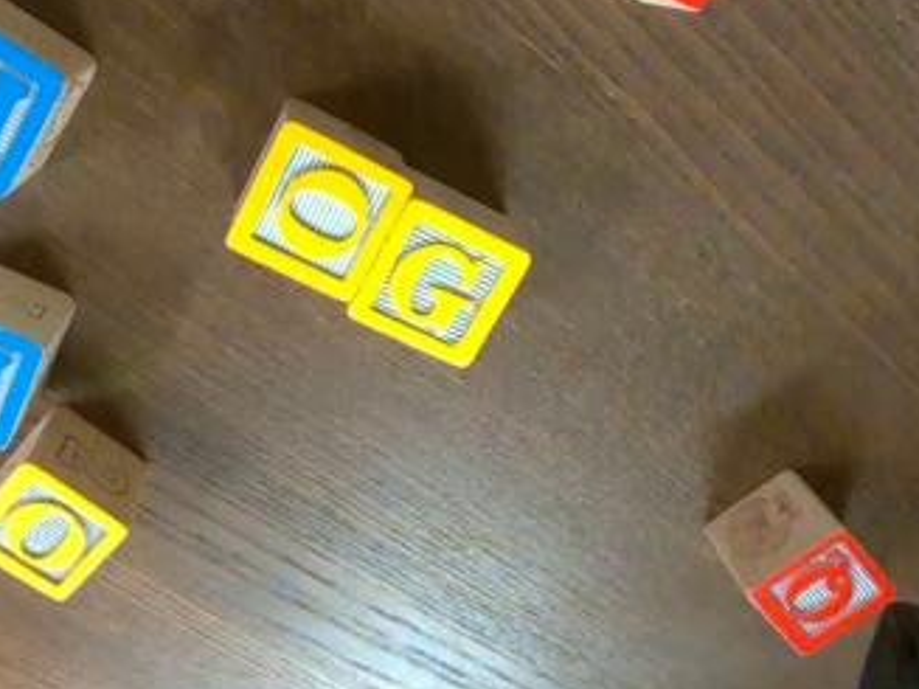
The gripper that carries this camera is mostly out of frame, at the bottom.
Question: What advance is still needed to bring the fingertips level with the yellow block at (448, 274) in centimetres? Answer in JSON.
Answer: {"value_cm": 11.6}

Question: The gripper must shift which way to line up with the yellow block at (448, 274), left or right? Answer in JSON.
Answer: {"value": "right"}

